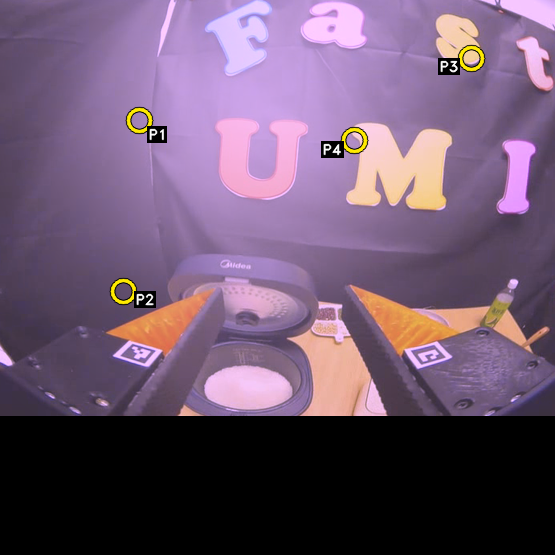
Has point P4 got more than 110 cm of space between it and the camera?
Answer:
No.
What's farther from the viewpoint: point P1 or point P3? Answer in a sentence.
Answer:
I'd go with point P1.
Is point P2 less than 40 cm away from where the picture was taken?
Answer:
No.
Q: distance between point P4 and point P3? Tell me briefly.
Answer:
55.9 cm
